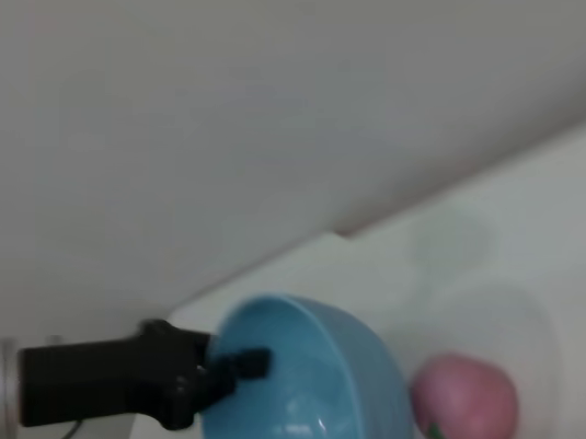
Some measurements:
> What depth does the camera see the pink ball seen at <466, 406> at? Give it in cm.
36.2 cm or so.
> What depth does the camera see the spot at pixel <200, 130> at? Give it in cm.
57.7 cm or so.
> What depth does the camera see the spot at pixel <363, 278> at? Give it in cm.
57.7 cm or so.
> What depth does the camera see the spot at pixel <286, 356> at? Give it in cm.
45.0 cm or so.
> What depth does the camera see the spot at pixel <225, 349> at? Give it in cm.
44.2 cm or so.
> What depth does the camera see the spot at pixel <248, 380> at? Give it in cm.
45.1 cm or so.
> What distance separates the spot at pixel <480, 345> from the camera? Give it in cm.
About 42.4 cm.
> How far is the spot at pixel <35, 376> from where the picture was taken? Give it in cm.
Somewhere near 38.4 cm.
